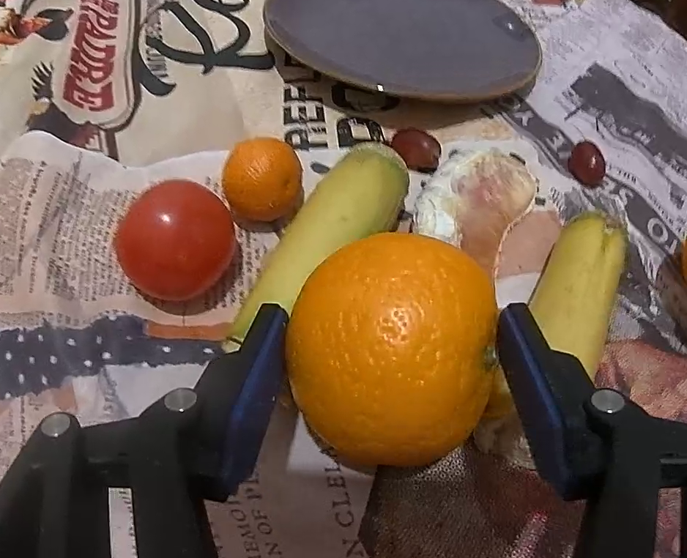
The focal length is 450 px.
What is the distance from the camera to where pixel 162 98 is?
0.793 ft

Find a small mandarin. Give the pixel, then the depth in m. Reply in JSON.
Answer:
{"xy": [262, 178], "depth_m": 0.186}

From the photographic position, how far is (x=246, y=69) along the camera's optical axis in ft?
0.830

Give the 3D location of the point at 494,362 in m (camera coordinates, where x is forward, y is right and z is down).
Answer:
(0.117, 0.040, 0.024)

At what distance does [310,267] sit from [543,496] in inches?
4.57

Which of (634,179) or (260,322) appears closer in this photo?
(260,322)

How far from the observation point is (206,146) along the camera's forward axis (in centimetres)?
22.7

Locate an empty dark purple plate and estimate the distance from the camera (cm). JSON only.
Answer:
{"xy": [403, 34], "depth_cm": 28.6}

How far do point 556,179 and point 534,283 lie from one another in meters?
0.075

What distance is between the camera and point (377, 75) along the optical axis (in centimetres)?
24.7

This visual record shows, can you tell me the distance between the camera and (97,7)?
0.274 metres

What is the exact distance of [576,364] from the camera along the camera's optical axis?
0.284 ft

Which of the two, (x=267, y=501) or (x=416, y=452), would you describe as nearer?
(x=416, y=452)

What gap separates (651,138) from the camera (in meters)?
0.253

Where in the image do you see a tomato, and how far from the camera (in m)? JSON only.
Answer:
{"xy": [174, 239], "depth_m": 0.160}

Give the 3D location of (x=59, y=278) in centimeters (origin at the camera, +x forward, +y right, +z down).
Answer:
(17.4, -12.7, 0.6)

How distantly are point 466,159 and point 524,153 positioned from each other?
55 mm

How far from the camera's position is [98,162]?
0.213 m

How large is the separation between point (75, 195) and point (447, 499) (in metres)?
0.212

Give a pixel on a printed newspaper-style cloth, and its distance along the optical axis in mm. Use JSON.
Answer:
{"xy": [52, 239], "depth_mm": 180}

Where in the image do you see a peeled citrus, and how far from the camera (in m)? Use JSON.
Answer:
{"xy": [484, 202], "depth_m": 0.197}

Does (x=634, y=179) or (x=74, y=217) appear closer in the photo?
(x=74, y=217)
